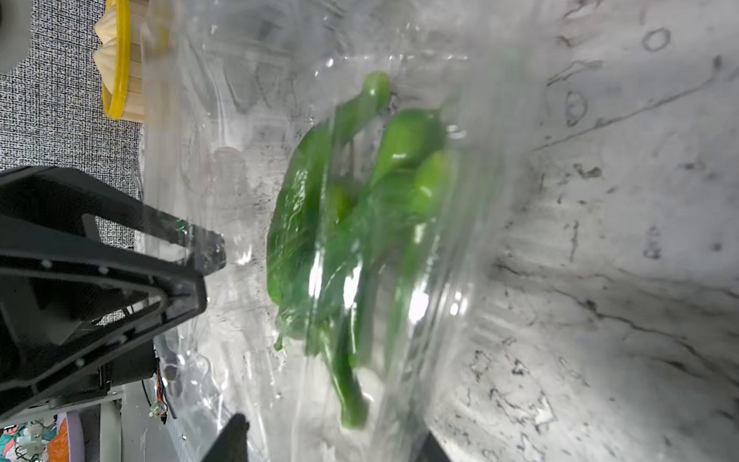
Query: What's the camera's distance to the surface at (575, 216)? Use a full sentence.
Result: The camera is separated from the surface at (575, 216) by 12.1 cm.
Query: Hey, which is nearer the camera, the surface at (91, 8) or the surface at (736, 215)? Use a full sentence.
Result: Of the surface at (91, 8) and the surface at (736, 215), the one in front from the camera's view is the surface at (736, 215).
Query: How far away from the viewer does the surface at (494, 332) sit? Use a full sentence.
Result: The distance between the lens and the surface at (494, 332) is 13.8 cm.
Query: Compare the surface at (9, 105) with the surface at (580, 292): which one is closer to the camera? Use a full sentence.
Result: For the surface at (9, 105) versus the surface at (580, 292), closer to the camera is the surface at (580, 292).
Query: Tell me the distance between the camera and the surface at (600, 431). Use a full sentence.
Result: Seen from the camera, the surface at (600, 431) lies at a depth of 11.5 cm.
Query: I need the actual distance from the surface at (575, 216) to the surface at (9, 105), not the on-screen one. Use a full sentence.
Result: The distance from the surface at (575, 216) to the surface at (9, 105) is 77.5 cm.
Query: In the actual world, the surface at (736, 215) is how far from the surface at (494, 332)? Use a full sentence.
Result: A straight line from the surface at (736, 215) to the surface at (494, 332) would be 7.0 cm long.
